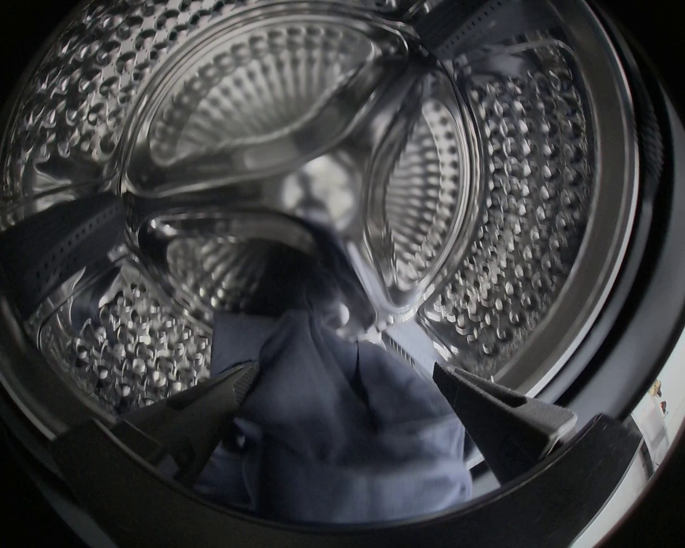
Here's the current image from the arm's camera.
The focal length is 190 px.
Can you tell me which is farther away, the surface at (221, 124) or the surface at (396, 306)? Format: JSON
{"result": "surface at (396, 306)"}
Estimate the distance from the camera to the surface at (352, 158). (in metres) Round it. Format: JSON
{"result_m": 0.18}
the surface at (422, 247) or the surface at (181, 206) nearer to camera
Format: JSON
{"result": "surface at (181, 206)"}
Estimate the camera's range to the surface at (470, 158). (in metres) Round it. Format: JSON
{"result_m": 0.22}
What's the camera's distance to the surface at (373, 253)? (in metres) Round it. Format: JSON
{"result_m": 0.25}
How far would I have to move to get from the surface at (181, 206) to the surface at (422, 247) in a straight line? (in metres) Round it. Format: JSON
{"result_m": 0.34}
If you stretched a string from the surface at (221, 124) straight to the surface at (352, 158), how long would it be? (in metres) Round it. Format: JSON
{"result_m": 0.15}
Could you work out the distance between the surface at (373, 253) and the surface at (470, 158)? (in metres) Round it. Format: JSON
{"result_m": 0.22}
